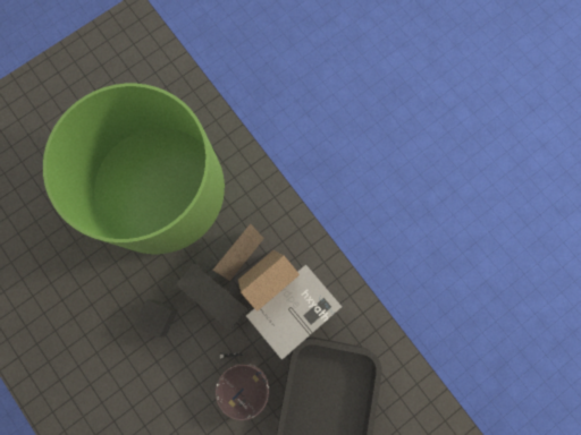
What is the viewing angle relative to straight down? 10°
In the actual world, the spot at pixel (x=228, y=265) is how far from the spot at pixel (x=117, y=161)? 10.7 inches
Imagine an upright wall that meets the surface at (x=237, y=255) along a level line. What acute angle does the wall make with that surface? 17°
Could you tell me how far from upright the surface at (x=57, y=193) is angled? 1°
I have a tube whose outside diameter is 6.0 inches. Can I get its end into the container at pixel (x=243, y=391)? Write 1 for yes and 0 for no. 0
